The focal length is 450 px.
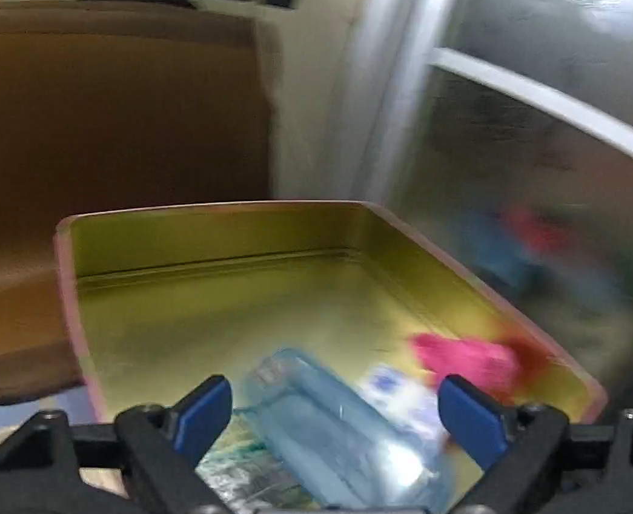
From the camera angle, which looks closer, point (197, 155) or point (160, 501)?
point (160, 501)

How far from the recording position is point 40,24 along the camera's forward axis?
0.869 feet

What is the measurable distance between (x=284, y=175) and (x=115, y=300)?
0.276 meters

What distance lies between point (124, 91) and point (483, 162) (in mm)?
350

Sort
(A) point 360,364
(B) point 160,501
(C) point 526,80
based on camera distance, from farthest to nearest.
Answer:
(C) point 526,80
(A) point 360,364
(B) point 160,501

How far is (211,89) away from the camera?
1.241ft

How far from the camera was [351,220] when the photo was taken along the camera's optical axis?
1.376 ft

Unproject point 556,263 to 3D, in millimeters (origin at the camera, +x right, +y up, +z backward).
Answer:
(234, -4, -397)

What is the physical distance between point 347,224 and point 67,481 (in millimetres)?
371

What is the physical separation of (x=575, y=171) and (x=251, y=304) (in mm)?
315

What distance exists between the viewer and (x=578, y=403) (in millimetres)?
263

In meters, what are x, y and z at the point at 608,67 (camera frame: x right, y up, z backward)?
(0.257, 0.175, -0.316)

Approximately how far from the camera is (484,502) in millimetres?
60

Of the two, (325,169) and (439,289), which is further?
(325,169)

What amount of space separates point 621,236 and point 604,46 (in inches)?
6.92

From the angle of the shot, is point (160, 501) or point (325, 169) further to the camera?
point (325, 169)

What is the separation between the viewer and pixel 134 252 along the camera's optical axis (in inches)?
12.53

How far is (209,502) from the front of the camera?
2.53 inches

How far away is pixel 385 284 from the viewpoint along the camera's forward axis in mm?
412

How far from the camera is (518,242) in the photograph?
428 mm

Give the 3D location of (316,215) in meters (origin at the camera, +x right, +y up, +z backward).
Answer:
(0.000, 0.037, -0.397)

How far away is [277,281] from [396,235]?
11.2 cm

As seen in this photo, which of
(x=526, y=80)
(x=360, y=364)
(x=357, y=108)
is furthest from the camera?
(x=357, y=108)
